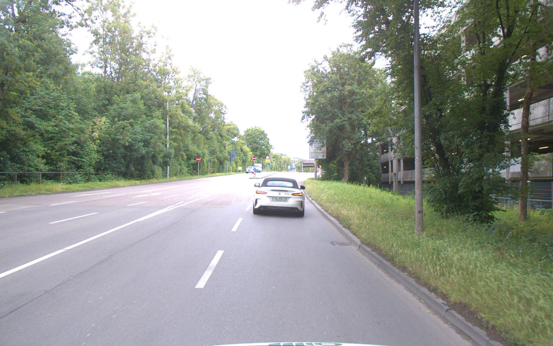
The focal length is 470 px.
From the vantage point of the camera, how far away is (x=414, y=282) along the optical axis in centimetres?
652

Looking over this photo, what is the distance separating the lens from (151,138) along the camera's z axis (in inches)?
1651

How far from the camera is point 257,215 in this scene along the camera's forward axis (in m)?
16.1

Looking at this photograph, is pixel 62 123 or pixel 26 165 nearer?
pixel 26 165

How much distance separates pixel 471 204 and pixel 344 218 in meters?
4.10

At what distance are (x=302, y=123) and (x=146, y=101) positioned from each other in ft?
50.8

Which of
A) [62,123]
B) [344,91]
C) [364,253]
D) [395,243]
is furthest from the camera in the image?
[344,91]

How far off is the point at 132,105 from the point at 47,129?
475 inches

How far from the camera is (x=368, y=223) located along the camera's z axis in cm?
1198

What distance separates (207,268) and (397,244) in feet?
11.0

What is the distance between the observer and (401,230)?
33.0ft

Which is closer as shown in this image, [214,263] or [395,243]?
[214,263]

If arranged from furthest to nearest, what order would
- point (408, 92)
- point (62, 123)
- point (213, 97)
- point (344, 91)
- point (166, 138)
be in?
point (213, 97) > point (166, 138) > point (344, 91) > point (62, 123) > point (408, 92)

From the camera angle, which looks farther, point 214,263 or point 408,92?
point 408,92

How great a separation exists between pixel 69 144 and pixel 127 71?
14.3 m

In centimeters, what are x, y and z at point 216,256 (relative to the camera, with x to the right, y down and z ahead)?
(-117, 149, 844)

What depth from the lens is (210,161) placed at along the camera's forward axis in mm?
78525

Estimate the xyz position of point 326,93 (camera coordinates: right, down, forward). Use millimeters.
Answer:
(4650, -7529, 47777)

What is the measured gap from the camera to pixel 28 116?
2977 cm

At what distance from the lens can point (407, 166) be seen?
2461 inches

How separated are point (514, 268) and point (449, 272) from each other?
738mm

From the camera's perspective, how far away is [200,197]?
956 inches

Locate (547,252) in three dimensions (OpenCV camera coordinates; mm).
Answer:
(4360, 1276, 7608)
